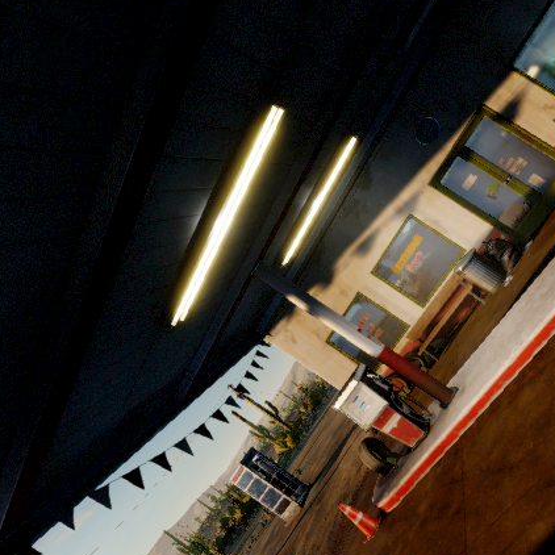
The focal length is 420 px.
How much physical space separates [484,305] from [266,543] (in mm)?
14361

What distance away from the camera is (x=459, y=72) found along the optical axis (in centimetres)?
860

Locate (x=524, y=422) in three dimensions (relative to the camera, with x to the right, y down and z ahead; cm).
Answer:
(281, 165, 436)

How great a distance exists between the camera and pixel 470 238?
919cm

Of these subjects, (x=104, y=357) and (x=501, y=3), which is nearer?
(x=104, y=357)

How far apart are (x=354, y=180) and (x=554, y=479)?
7550mm

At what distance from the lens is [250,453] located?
15537mm

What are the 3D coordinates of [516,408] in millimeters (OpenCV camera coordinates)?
(2926, 1603, 4712)

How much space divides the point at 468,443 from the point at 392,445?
372 cm

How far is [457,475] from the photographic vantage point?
509 centimetres

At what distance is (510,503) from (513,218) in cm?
691

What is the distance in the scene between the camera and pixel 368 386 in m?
6.61

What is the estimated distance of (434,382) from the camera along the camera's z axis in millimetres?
6534

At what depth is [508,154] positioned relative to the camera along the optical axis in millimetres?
8629

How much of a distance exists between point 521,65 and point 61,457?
1037 cm

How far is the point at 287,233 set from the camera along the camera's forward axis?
28.0 ft

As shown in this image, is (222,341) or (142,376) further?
(222,341)

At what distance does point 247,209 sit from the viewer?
598cm

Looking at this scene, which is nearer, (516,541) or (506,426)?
(516,541)

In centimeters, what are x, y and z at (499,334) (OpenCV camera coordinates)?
(353, 91, 621)

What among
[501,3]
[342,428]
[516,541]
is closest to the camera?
[516,541]

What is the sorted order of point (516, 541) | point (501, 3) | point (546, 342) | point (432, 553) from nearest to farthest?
1. point (516, 541)
2. point (432, 553)
3. point (546, 342)
4. point (501, 3)

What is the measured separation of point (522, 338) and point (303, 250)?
6137 mm
